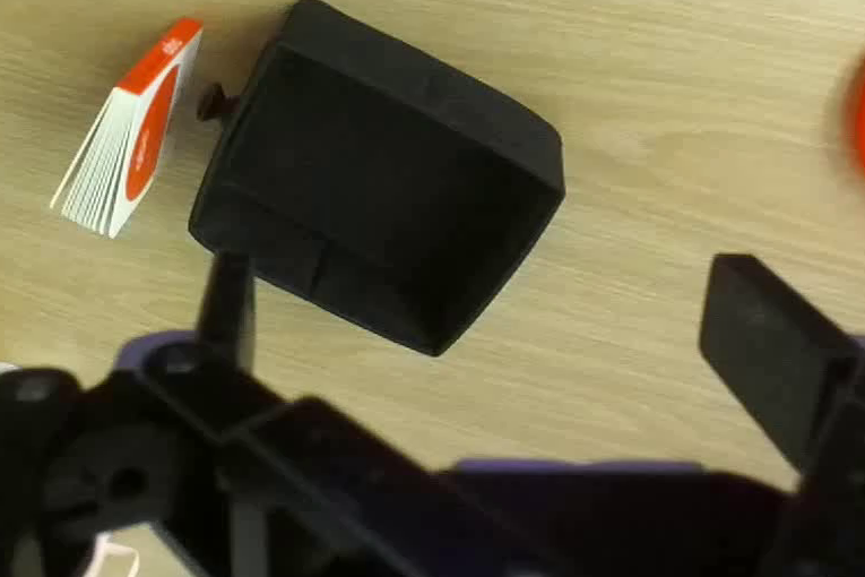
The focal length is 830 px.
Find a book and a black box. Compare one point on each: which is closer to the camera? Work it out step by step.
Book: pixel (137, 130), depth ≈ 42.4 cm
Black box: pixel (387, 158), depth ≈ 48.5 cm
Depths: 42.4 < 48.5
Closer to the camera: book
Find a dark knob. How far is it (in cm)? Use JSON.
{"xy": [217, 102], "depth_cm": 45.2}
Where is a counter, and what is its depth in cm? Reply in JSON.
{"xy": [681, 53], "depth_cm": 43.2}
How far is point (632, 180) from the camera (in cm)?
47.1
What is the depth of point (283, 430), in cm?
9.3
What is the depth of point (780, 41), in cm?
42.1
